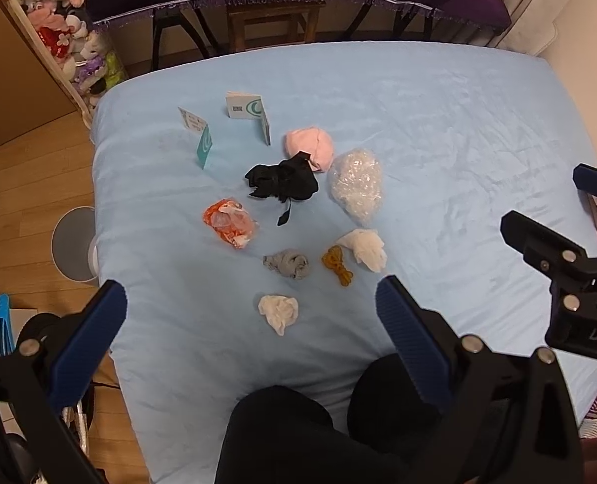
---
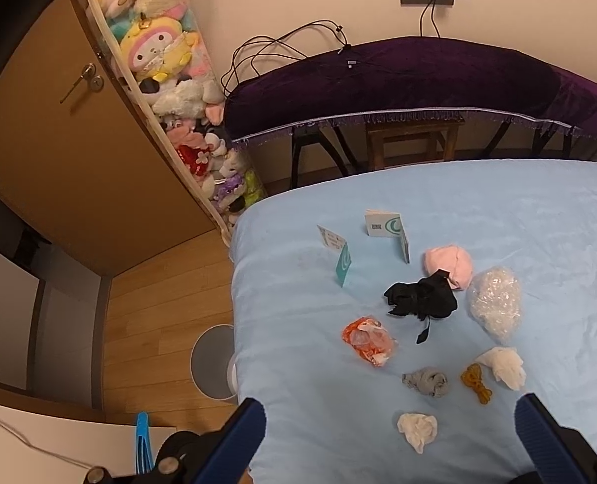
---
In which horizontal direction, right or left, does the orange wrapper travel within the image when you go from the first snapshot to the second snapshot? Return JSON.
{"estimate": "right"}
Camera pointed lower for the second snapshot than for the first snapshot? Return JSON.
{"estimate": "no"}
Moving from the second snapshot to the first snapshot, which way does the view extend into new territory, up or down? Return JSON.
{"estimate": "down"}
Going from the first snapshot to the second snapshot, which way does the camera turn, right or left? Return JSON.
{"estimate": "left"}
